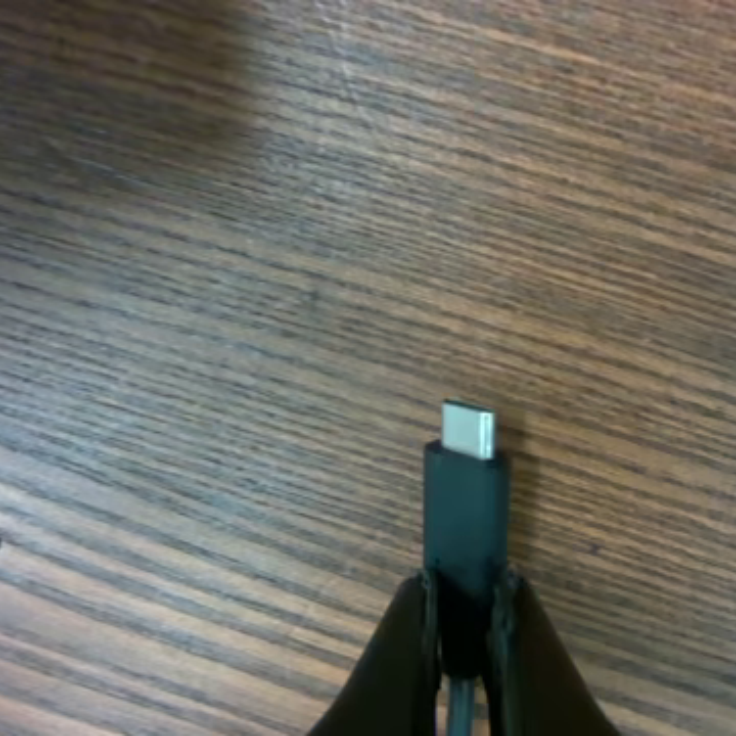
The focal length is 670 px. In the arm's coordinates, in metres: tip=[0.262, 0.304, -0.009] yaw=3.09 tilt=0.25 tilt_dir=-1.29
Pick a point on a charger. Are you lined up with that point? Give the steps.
Charger: pixel (465, 501)
Spot straight below the gripper: (466, 609)
Offset right in the image: about 0.000 m
Offset up in the image: about 0.017 m
Image right, in the arm's axes = (cos(yaw), sin(yaw)) = (cos(3.09), sin(3.09)) = (-0.999, 0.052)
Image up, in the arm's axes = (-sin(yaw), cos(yaw)) = (-0.052, -0.999)
Move = offset right * image right + offset up * image up = 0.000 * (-0.999, 0.052) + 0.017 * (-0.052, -0.999) = (-0.001, -0.017) m
Goal = tip + move = (0.262, 0.304) + (-0.001, -0.017) = (0.261, 0.287) m
Distance to move = sqrt((-0.001)^2 + (-0.017)^2) = 0.017 m
Lined up (within 0.02 m)? 0.017 < 0.02, so yes
